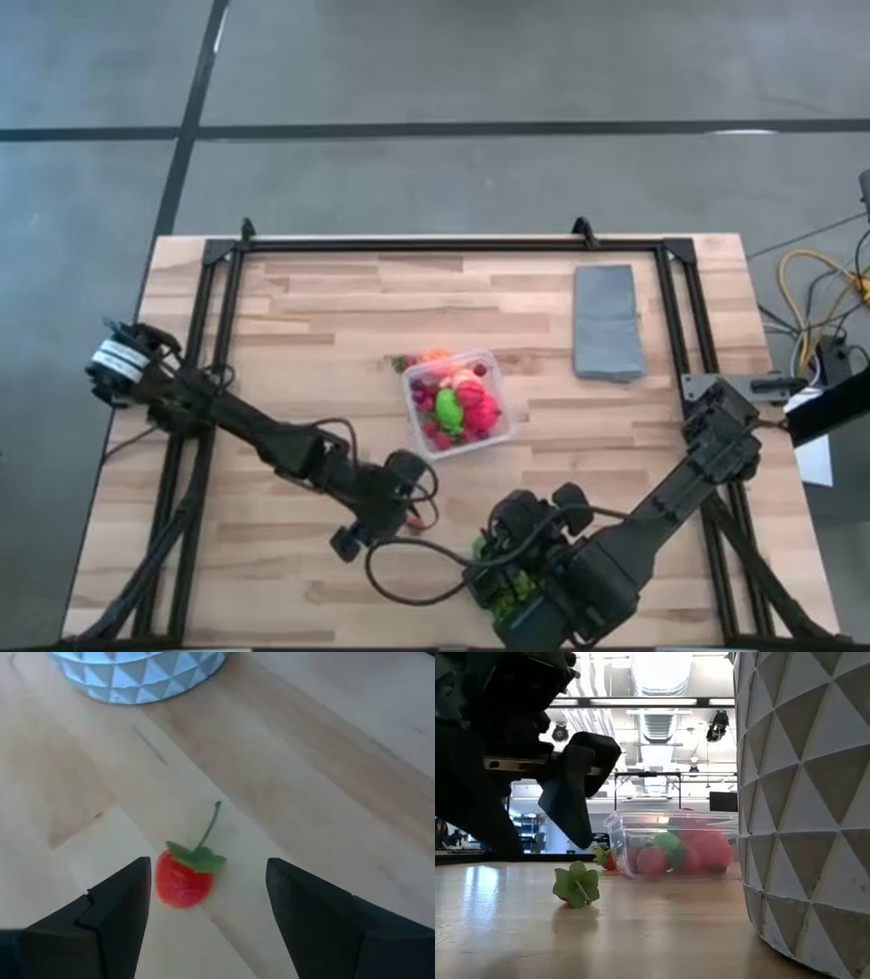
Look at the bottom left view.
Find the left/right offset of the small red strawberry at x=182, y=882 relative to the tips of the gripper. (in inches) Close to 0.4 inches left.
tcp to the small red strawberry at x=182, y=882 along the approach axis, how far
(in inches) 0.6 inches or so.
